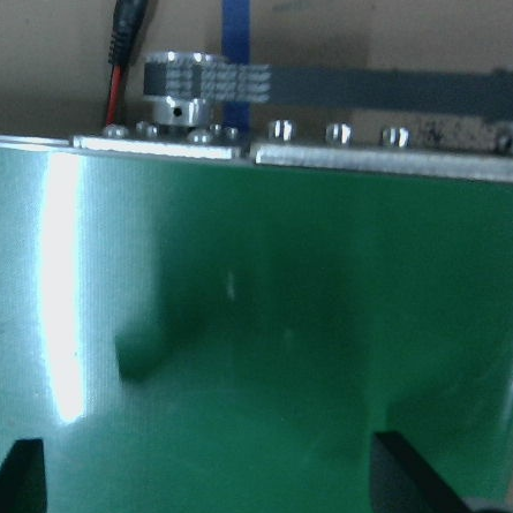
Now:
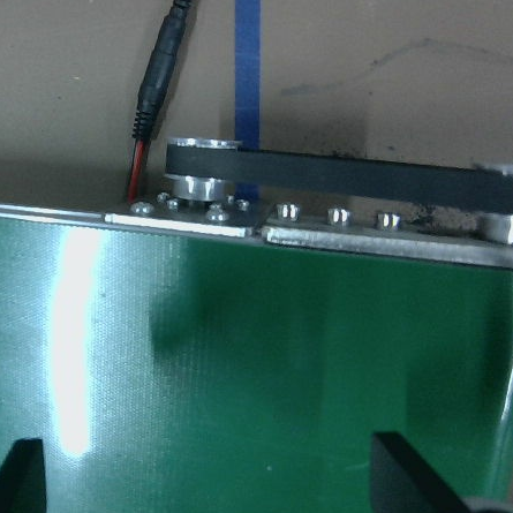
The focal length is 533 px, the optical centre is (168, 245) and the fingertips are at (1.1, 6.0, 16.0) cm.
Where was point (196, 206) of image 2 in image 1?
[178, 133]
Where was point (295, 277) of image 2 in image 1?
[289, 201]
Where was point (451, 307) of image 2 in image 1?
[467, 230]
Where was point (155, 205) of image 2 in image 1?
[130, 129]
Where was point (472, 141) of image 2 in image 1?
[488, 58]
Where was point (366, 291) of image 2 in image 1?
[369, 214]
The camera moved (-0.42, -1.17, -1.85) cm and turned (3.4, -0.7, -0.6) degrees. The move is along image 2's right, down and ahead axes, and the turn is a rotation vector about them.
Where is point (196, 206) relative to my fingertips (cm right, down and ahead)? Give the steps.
In image 1: (178, 133)
Lens distortion: small
With the camera's turn undone = (178, 133) rotated by (-3.4, 0.7, 0.6) degrees = (185, 166)
Parallax in y = 166 - 206 = -40 px
Pixels from centre = 166 - 245 = -79 px
Depth = (focal length * move down - pixels from centre * move ahead) / parallax = (533 * (-1.17) - (-79) * (-1.85)) / (-40) = (-623.61 - 146.15) / (-40) = -769.76 / (-40) = 19.2 cm
Right of the camera = (x - centre x) * depth / focal length = (196 - 168) * 19.2 / 533 = 1.0 cm
Down from the camera = (y - centre y) * depth / focal length = (206 - 245) * 19.2 / 533 = -1.4 cm
From the fingertips = (right, down, depth) - fingertips = (1.0, -1.4, 19.2) - (1.1, 6.0, 16.0) = (-0.1, -7.4, 3.2) cm
Between the fingers? no
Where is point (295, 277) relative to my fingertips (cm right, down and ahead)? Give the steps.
In image 1: (289, 201)
Lens distortion: small
With the camera's turn undone = (289, 201) rotated by (-3.4, 0.7, 0.6) degrees = (296, 234)
Parallax in y = 234 - 277 = -43 px
Pixels from centre = 234 - 245 = -11 px
Depth = (focal length * move down - pixels from centre * move ahead) / parallax = (533 * (-1.17) - (-11) * (-1.85)) / (-43) = (-623.61 - 20.35) / (-43) = -643.96 / (-43) = 15.0 cm
Right of the camera = (x - centre x) * depth / focal length = (295 - 168) * 15.0 / 533 = 3.6 cm
Down from the camera = (y - centre y) * depth / focal length = (277 - 245) * 15.0 / 533 = 0.9 cm
From the fingertips = (right, down, depth) - fingertips = (3.6, 0.9, 15.0) - (1.1, 6.0, 16.0) = (2.5, -5.1, -1.0) cm
Between the fingers? no
